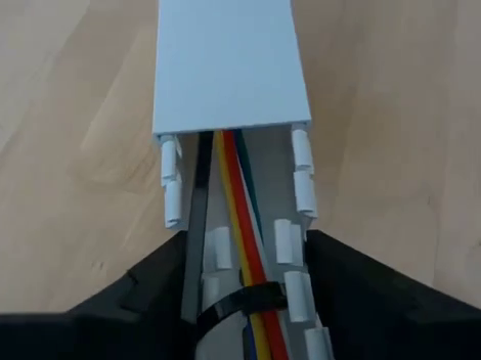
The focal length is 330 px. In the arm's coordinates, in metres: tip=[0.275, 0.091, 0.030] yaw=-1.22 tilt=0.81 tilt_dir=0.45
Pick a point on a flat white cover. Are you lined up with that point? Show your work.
Flat white cover: at (231, 61)
Where the gripper would land if it went straight down: (254, 244)
Error right in the picture ≈ -0.004 m
Error up in the picture ≈ 0.048 m
Picture right, in the arm's axes = (cos(yaw), sin(yaw)) = (cos(-1.22), sin(-1.22)) = (0.344, -0.939)
Picture up, in the arm's axes = (-sin(yaw), cos(yaw)) = (0.939, 0.344)
Move = error right · picture right + error up · picture up = -0.004 · (0.344, -0.939) + 0.048 · (0.939, 0.344) = (0.044, 0.020) m
Target = tip + move = (0.275, 0.091) + (0.044, 0.020) = (0.319, 0.111) m
Length of the move = √(0.044² + 0.020²) = 0.048 m
Lined up (within 0.02 m)? 0.048 ≥ 0.02, so no
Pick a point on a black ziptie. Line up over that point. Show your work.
Black ziptie: at (242, 300)
Where the gripper would land if it went straight down: (254, 244)
Error right in the picture ≈ -0.003 m
Error up in the picture ≈ -0.019 m
Picture right, in the arm's axes = (cos(yaw), sin(yaw)) = (cos(-1.22), sin(-1.22)) = (0.344, -0.939)
Picture up, in the arm's axes = (-sin(yaw), cos(yaw)) = (0.939, 0.344)
Move = error right · picture right + error up · picture up = -0.003 · (0.344, -0.939) + (-0.019) · (0.939, 0.344) = (-0.019, -0.004) m
Target = tip + move = (0.275, 0.091) + (-0.019, -0.004) = (0.256, 0.087) m
Length of the move = √((-0.019)² + (-0.004)²) = 0.019 m
Lined up before moving (within 0.02 m)? 0.019 < 0.02, so yes
